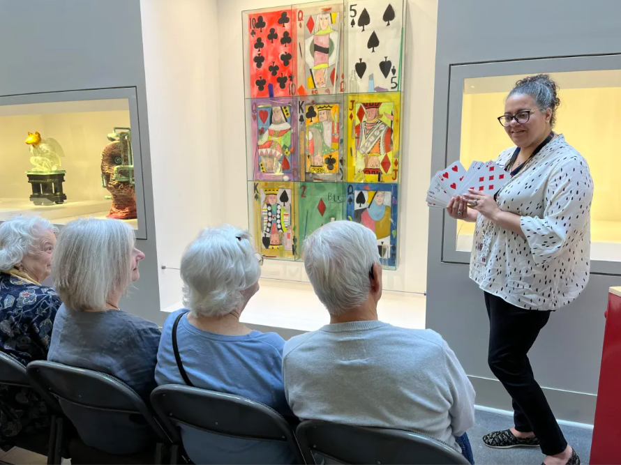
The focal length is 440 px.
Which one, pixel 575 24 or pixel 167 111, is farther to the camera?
pixel 167 111

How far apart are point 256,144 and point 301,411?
279 centimetres

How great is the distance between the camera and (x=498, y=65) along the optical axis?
235 centimetres

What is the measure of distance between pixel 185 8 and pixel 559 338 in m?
3.52

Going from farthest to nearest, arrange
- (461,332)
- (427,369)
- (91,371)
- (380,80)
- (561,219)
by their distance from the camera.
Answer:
(380,80) → (461,332) → (561,219) → (91,371) → (427,369)

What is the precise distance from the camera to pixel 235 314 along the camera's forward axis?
140 cm

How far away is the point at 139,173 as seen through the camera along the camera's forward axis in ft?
10.9

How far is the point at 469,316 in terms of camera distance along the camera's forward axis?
257 centimetres

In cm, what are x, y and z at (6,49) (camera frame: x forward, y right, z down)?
(361, -248, -150)

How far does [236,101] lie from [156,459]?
3.06 meters

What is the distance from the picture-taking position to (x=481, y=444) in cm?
227

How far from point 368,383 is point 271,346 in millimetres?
356

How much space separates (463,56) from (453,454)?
2096 millimetres

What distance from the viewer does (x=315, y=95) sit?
341 cm

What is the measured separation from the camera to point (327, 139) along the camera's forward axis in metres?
3.42

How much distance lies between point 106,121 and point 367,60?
2264mm

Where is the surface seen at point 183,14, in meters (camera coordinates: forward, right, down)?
(3.51, -1.01, -1.74)

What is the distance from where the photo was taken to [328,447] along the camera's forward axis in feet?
3.82

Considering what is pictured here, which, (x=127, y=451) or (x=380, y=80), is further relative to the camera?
(x=380, y=80)

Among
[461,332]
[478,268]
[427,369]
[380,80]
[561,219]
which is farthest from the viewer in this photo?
[380,80]

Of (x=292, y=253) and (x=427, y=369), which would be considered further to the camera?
(x=292, y=253)

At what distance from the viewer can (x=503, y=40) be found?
7.63 feet

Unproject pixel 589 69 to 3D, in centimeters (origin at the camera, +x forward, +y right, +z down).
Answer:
(221, 140, -82)
